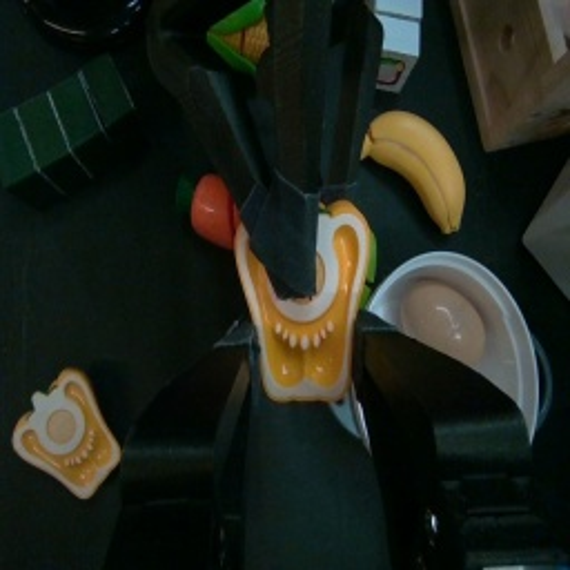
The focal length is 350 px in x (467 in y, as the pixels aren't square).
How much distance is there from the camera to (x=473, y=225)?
0.280 m

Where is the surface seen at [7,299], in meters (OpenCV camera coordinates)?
(-0.186, 0.008, 0.231)

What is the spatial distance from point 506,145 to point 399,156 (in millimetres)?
104

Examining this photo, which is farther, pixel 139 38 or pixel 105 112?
pixel 139 38

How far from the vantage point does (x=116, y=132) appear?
0.752 ft

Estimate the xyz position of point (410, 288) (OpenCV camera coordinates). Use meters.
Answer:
(0.086, 0.003, 0.244)

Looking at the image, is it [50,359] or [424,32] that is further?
[424,32]

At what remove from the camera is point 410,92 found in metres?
0.292

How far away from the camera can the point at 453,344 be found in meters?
0.238

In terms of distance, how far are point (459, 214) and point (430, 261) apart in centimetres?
6.1

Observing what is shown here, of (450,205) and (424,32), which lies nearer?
(450,205)

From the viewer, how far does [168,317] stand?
24.1cm

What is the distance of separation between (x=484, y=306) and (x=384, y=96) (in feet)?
0.487

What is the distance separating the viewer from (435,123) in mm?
290

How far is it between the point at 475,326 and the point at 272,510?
0.165m

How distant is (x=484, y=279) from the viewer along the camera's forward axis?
0.224m

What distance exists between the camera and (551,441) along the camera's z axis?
0.851ft

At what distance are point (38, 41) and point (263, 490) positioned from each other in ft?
0.976

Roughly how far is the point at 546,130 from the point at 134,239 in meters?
0.324

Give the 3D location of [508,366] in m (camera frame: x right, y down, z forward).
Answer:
(0.145, 0.041, 0.226)

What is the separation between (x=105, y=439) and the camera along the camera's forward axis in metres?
0.213
